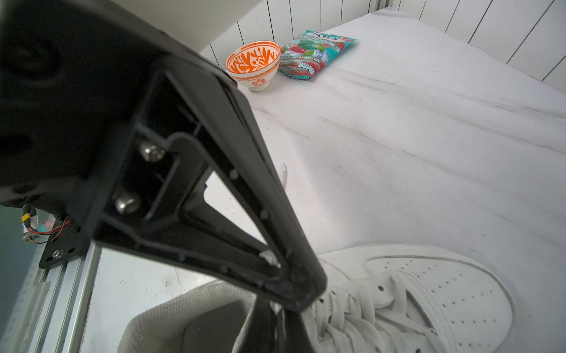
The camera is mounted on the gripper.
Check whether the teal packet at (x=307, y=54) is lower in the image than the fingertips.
No
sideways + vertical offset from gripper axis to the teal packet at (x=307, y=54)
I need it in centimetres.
6.4 cm to the right and 11.7 cm up
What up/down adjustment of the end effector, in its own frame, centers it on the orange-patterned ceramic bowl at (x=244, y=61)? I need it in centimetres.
10.4 cm up
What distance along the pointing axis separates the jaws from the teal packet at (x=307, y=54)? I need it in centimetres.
41.2 cm
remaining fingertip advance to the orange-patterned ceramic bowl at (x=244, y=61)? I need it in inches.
16.8 in
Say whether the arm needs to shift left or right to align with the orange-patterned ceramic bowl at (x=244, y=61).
Left
